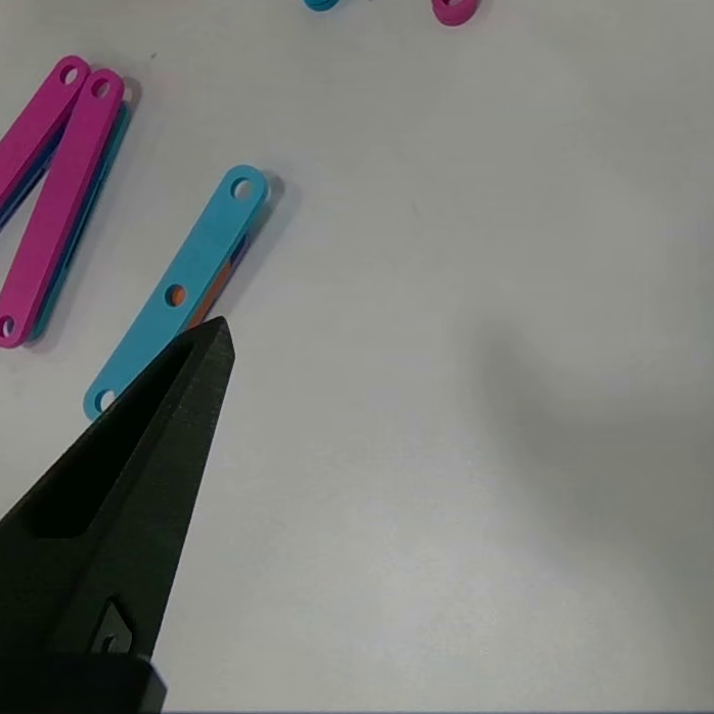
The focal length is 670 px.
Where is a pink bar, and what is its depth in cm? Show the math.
Pixel: (78, 155)
Edge pixels: (3, 346), (111, 71)
Span in pixels = sqrt((111 - 3)**2 + (346 - 71)**2) = 295 px
Physical span ~ 12.8 cm
Distance = focal length * physical span / span in pixels = 670 * 12.8 / 295 = 29.1 cm
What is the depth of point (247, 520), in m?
0.25
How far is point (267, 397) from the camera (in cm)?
25.8
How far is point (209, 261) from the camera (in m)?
0.26
